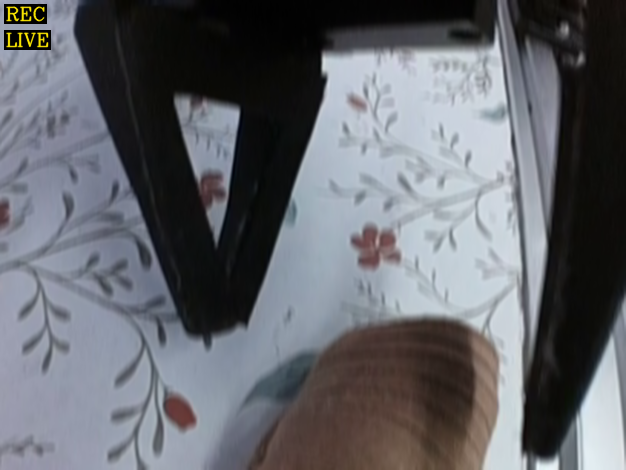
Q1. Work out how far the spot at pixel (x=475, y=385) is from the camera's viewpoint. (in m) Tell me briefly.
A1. Looks like 0.105 m.

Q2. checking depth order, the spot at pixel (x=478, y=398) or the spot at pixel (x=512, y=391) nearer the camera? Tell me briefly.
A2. The spot at pixel (x=478, y=398) sits closer.

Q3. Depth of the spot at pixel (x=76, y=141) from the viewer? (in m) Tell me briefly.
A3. The depth is 0.179 m.

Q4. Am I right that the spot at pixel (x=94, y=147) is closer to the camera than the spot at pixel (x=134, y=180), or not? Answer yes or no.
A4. no

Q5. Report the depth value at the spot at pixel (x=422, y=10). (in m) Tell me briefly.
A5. It's about 0.101 m away.

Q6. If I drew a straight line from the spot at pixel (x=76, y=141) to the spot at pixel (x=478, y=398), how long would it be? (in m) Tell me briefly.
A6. It comes to 0.160 m.

